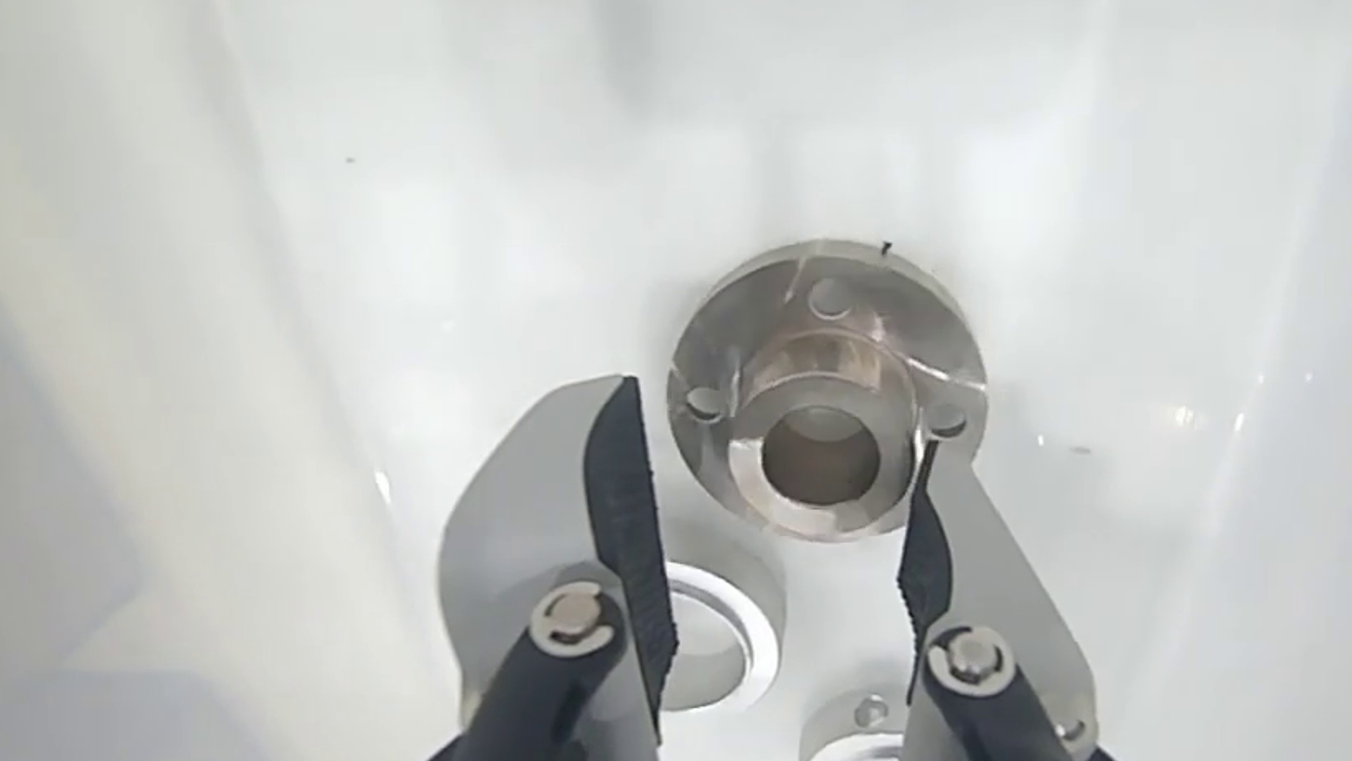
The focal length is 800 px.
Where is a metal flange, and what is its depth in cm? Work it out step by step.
Pixel: (826, 364)
Edges: (713, 497), (936, 284)
Span in pixels = √((936 - 713)² + (497 - 284)²) = 308 px
True span ≈ 5.1 cm
Depth = focal length × true span / span in pixels = 800 × 5.1 / 308 = 13.2 cm
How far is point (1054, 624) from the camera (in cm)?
9.7
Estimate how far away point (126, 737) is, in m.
0.201
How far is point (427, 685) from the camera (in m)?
0.209
